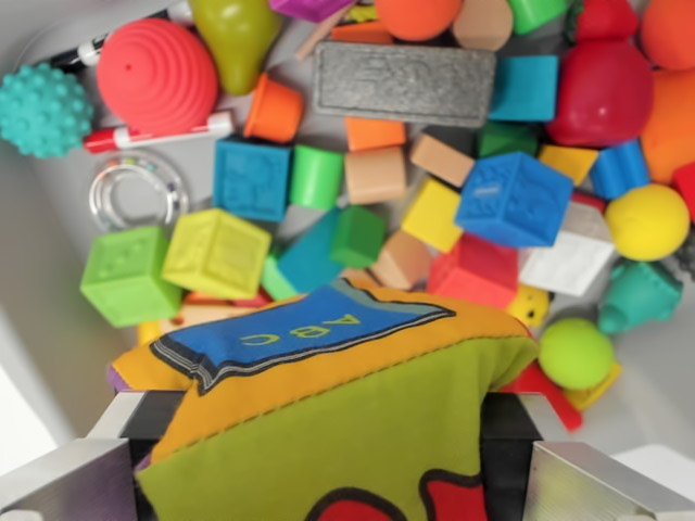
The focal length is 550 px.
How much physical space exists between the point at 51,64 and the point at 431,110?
302 millimetres

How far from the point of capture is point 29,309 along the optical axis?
0.418 m

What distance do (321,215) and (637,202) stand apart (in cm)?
25.4

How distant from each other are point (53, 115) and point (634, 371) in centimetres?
52.3

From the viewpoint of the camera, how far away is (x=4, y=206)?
0.421 meters

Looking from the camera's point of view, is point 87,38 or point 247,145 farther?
point 87,38

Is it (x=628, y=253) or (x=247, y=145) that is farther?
(x=628, y=253)

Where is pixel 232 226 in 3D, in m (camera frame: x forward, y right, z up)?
(0.426, -0.095, 0.028)

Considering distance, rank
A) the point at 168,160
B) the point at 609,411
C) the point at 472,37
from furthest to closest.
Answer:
the point at 609,411 → the point at 168,160 → the point at 472,37

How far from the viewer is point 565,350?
0.466 m

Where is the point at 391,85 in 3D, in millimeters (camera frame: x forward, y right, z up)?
(393, 25, 126)

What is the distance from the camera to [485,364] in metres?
0.106

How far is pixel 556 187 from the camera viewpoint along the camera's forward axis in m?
0.402

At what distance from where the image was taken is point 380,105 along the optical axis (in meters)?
0.399

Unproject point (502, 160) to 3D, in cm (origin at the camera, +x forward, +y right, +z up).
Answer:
(40.5, 10.8, 7.5)

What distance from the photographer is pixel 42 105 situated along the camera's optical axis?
0.406 metres

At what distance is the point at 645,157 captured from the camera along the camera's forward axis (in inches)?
16.93

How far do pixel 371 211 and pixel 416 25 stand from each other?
159 mm

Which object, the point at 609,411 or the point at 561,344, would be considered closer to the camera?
the point at 561,344

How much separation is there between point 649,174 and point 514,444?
40.7 cm

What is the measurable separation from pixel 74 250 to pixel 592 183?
44.5 centimetres

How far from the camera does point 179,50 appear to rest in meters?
0.381

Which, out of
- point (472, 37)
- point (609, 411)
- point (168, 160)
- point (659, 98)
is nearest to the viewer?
point (472, 37)
